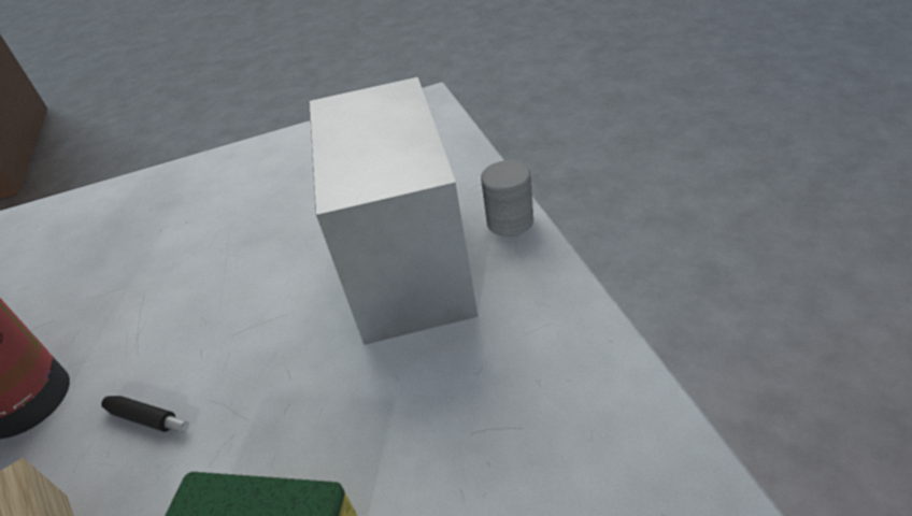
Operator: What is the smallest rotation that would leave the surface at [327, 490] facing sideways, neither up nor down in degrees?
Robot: 90 deg
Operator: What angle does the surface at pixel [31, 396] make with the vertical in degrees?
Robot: 1 deg
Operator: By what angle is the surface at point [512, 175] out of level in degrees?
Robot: 0 deg
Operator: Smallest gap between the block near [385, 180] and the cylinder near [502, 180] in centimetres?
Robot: 2.2 cm
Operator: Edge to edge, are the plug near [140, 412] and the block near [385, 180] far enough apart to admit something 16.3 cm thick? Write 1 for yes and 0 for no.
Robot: 0
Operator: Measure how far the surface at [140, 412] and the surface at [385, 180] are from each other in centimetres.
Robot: 16.1 cm
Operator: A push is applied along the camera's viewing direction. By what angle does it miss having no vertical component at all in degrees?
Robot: 42 deg
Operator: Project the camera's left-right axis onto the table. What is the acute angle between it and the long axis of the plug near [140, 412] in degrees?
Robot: 21 deg
